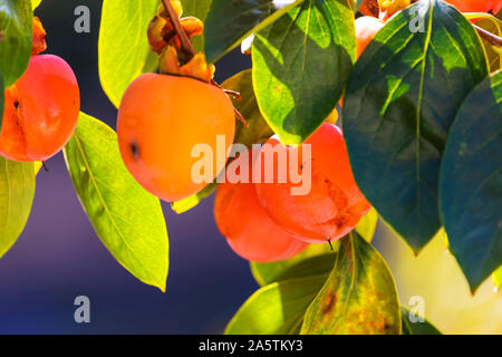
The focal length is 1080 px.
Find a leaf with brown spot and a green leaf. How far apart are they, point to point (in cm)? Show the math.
Leaf with brown spot: pixel (356, 295), depth ≈ 61.5 cm
Green leaf: pixel (117, 202), depth ≈ 64.7 cm
Offset in the image plane ≈ 14.9 cm
Depth offset = 64.7 - 61.5 = 3.2 cm
Total distance = √(offset in the image plane² + depth offset²) = √(14.9² + 3.2²) = 15.2 cm
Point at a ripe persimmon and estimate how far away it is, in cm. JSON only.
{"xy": [172, 131], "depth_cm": 53.4}
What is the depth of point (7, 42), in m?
0.498
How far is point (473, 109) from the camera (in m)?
0.500
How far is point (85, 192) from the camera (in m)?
0.646
